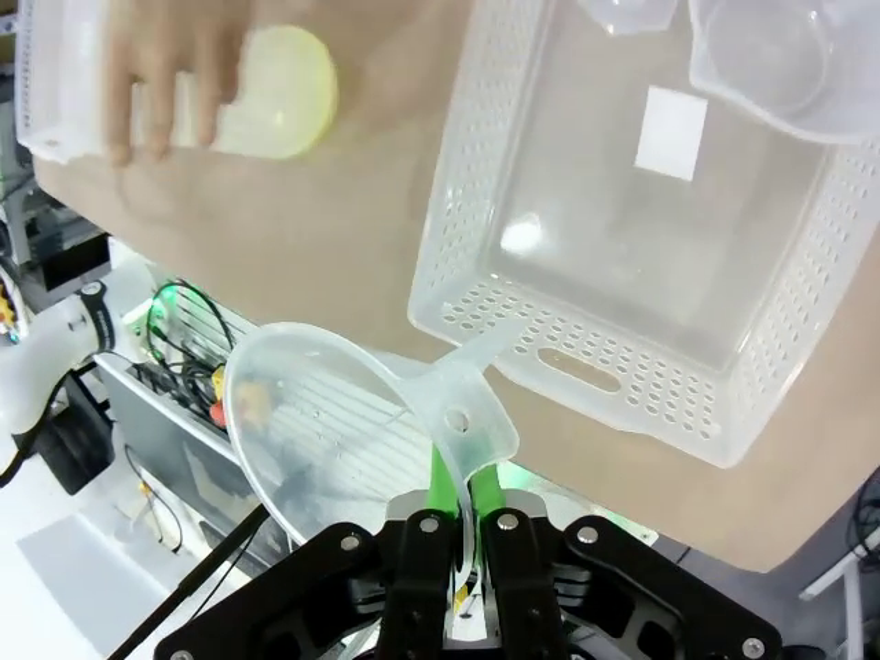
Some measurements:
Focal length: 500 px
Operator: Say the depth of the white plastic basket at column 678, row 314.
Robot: 29.9 cm.
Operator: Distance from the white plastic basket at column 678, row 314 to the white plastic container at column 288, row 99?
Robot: 33.3 cm.
